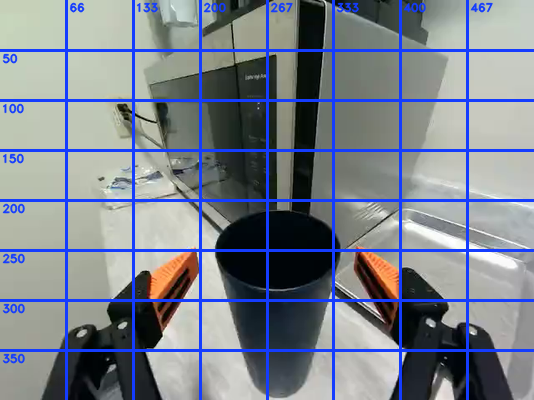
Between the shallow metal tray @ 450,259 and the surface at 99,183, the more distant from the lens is the surface at 99,183.
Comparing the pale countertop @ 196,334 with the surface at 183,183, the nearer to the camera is the pale countertop @ 196,334.
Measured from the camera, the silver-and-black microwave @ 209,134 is 30cm away.
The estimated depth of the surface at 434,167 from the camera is 45cm.
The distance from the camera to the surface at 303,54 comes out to 15cm.
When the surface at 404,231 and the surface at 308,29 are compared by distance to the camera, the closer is the surface at 308,29.
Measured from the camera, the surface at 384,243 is 39cm away.
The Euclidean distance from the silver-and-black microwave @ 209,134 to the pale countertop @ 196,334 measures 28cm.
